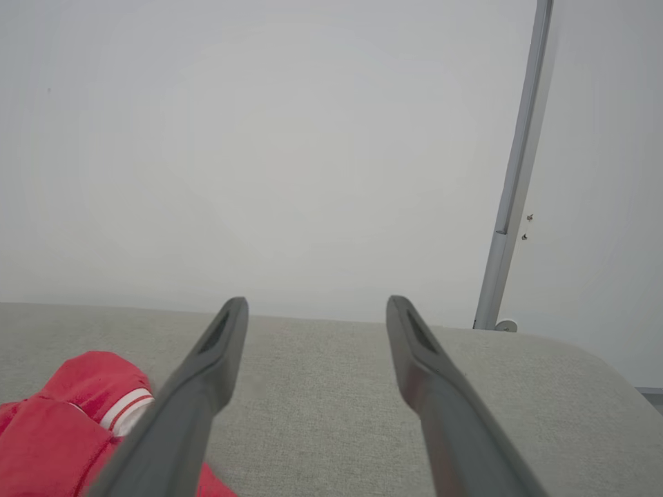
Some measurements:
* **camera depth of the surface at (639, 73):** 56.5 centimetres
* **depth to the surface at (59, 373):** 29.8 centimetres
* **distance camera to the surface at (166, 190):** 60.2 centimetres
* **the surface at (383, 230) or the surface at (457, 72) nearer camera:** the surface at (457, 72)
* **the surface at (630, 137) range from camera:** 60.5 centimetres
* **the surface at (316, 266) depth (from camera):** 64.5 centimetres
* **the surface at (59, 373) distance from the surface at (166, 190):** 37.8 centimetres
